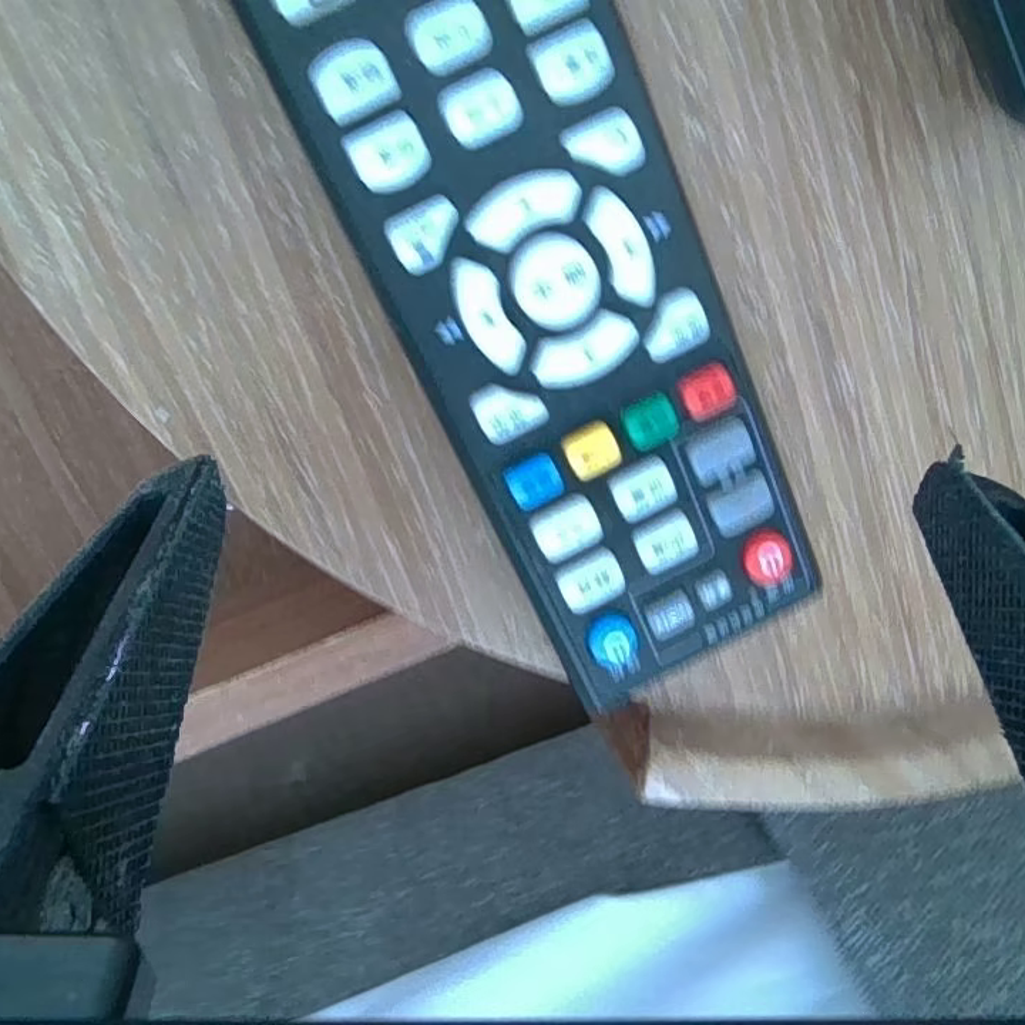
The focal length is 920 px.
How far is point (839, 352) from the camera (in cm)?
17.2
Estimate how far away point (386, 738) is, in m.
0.760
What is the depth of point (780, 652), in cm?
18.8
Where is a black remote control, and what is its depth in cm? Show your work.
Position in the image: (464, 101)
Opposite edges: (413, 361), (691, 222)
Apparent size = √((691 − 413)² + (361 − 222)²) = 311 px
True size ≈ 4.8 cm
Depth = focal length × true size ÷ apparent size = 920 × 4.8 ÷ 311 = 14.2 cm
